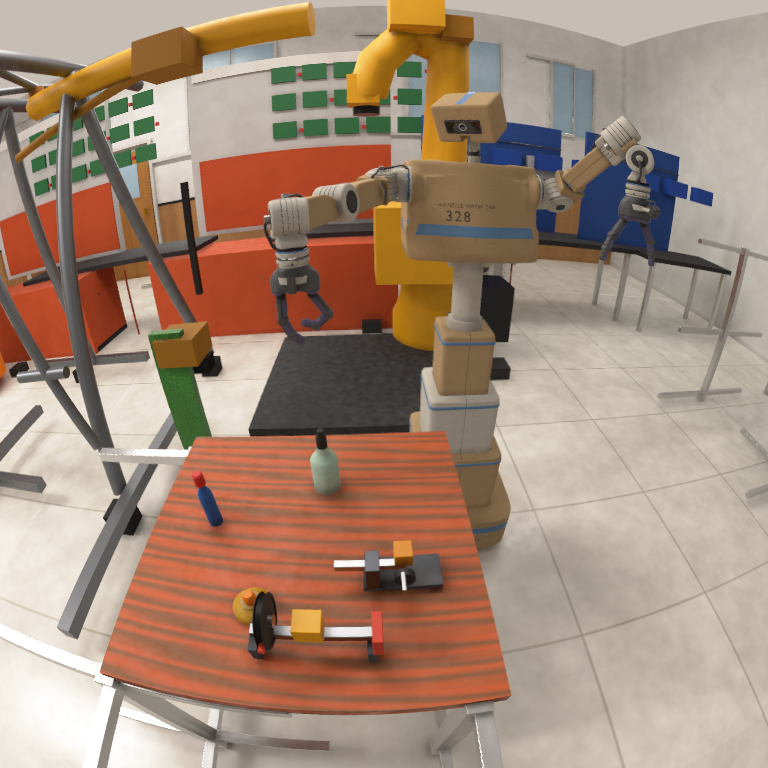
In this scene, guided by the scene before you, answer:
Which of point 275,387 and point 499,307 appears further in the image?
point 499,307

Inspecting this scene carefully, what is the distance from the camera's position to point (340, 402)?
244.6 cm

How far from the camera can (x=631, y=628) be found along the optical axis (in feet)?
3.875

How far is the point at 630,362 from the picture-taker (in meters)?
3.145

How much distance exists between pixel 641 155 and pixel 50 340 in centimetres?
504.9

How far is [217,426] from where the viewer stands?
95.52 inches

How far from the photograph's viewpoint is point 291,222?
61.8 cm

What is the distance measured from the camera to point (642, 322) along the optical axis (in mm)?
3710

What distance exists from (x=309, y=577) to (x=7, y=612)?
71.60 inches

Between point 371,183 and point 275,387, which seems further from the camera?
point 275,387

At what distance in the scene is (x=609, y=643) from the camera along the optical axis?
1.147 meters

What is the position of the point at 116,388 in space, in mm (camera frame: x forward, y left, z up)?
(2852, 2266, -38)

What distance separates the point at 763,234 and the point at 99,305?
7670 millimetres

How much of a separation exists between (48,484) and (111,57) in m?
2.476

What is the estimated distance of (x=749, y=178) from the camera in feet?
9.667

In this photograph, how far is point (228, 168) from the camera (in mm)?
3649

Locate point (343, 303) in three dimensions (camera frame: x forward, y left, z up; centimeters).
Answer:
(359.3, 37.1, 73.8)

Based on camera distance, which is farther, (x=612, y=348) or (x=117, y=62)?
(x=612, y=348)

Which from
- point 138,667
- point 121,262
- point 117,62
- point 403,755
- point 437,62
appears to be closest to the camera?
point 138,667

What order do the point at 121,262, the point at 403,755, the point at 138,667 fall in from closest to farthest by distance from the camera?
the point at 138,667 → the point at 403,755 → the point at 121,262

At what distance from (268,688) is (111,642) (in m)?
0.353

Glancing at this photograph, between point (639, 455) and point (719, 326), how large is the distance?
3.714 meters

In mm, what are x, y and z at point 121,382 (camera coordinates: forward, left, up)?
(2938, 2274, 13)
